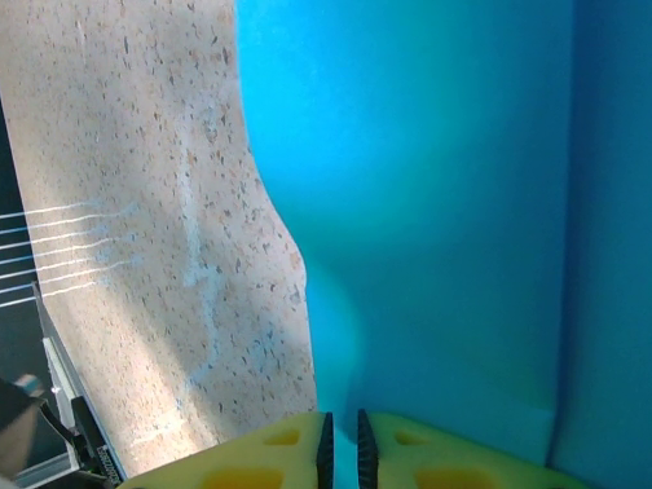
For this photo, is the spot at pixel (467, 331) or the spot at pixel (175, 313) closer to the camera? The spot at pixel (467, 331).
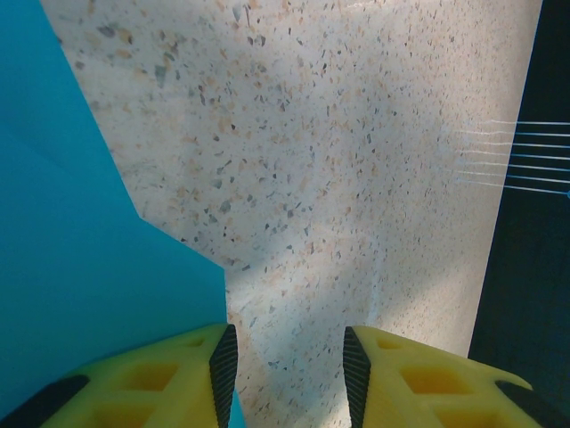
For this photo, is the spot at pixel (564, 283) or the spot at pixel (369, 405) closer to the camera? The spot at pixel (369, 405).
